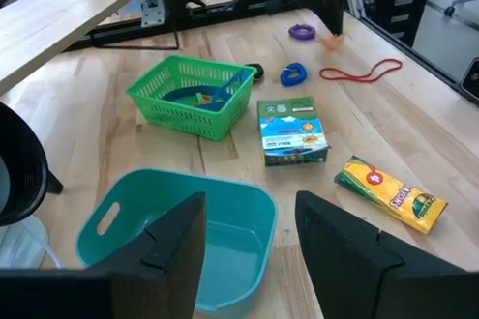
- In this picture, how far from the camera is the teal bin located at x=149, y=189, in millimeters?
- The camera is 310 millimeters from the teal bin located at x=149, y=189.
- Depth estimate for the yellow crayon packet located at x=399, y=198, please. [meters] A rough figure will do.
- Around 0.29 meters.
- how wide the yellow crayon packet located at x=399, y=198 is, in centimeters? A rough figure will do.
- About 3 centimeters.
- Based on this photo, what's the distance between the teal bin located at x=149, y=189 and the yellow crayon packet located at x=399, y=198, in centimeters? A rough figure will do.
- Straight line: 24 centimeters.
